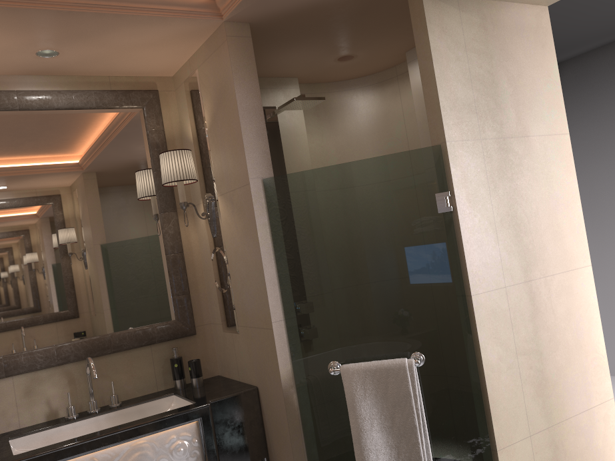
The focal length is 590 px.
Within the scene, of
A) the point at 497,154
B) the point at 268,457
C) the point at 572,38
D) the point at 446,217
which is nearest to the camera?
the point at 497,154

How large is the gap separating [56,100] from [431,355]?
3962 millimetres

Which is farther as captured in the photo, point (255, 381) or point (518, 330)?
point (255, 381)

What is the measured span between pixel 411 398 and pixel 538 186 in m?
1.11

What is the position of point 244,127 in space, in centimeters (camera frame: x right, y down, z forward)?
(-28, -45, 259)

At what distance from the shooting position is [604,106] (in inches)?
184

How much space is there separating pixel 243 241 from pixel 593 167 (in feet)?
11.2

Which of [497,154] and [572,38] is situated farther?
[572,38]

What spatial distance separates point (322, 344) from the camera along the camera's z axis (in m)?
5.27

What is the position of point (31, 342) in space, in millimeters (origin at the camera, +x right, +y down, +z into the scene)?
(-1276, 516, 2732)

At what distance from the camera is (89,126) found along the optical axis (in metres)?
2.96

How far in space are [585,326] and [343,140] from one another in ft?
6.07

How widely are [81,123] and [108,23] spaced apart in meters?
0.68

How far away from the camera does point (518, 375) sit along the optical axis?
2.47m

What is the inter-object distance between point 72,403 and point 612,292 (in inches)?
163

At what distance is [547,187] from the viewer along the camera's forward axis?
2.69 meters

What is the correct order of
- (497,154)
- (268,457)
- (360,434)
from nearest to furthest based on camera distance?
(360,434), (497,154), (268,457)

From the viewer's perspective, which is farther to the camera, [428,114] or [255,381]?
[255,381]

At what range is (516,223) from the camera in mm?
2565

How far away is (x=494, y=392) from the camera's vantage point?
7.87ft

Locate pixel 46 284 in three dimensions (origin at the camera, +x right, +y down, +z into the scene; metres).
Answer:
(-1.23, 0.25, 2.79)

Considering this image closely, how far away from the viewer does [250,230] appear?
2.63 m

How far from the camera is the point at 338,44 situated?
3135mm
